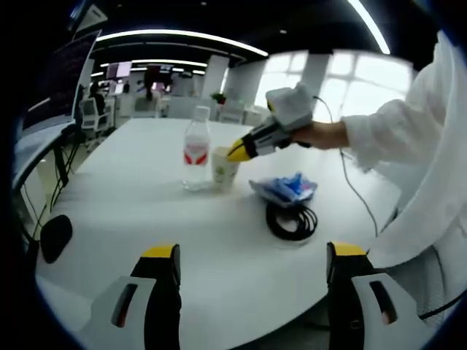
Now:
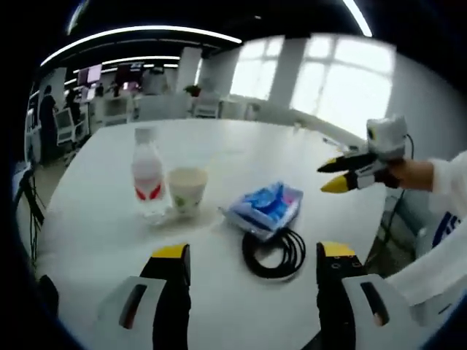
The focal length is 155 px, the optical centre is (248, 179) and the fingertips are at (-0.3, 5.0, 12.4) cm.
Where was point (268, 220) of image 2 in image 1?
[288, 192]
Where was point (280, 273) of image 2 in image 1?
[295, 237]
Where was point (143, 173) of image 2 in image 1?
[196, 141]
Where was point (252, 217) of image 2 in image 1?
[276, 190]
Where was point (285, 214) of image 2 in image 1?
[302, 194]
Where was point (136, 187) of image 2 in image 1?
[185, 152]
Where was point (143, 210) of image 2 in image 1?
[182, 177]
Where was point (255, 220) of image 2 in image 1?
[277, 192]
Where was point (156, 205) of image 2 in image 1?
[198, 172]
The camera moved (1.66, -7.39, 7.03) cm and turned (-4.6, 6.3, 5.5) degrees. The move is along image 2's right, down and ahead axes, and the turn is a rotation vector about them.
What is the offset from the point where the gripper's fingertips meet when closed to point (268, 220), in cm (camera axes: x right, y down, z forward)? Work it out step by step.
Same point in image 1: (288, 192)
Lens distortion: small
Without the rotation = (288, 192) rotated by (4.6, -6.3, -5.5) degrees = (271, 176)
Shift in y = 176 − 220 = -44 px
Pixels from centre = 176 − 179 = -3 px
Depth = (focal length × move down − pixels from centre × move ahead) ÷ shift = (155 × (-7.39) − (-3) × 7.03) ÷ (-44) = (-1145.45 − (-21.09)) ÷ (-44) = -1124.36 ÷ (-44) = 25.6 cm
Right of the camera ≈ 3.4 cm
Down from the camera ≈ 7.0 cm
Offset = (right, down, depth) − fingertips = (3.4, 7.0, 25.6) − (-0.3, 5.0, 12.4) = (3.7, 2.0, 13.2) cm
Would the fingertips close on that exact spot? no
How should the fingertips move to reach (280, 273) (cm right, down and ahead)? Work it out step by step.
Same point in image 1: (295, 237)
Lens distortion: too large to triangulate
Estimated depth ≈ 21.3 cm
Right of the camera ≈ 5.2 cm
Down from the camera ≈ 15.2 cm
Offset = (right, down, depth) − fingertips = (5.2, 15.2, 21.3) − (-0.3, 5.0, 12.4) = (5.5, 10.2, 8.9) cm
Would the fingertips close on that exact spot? no
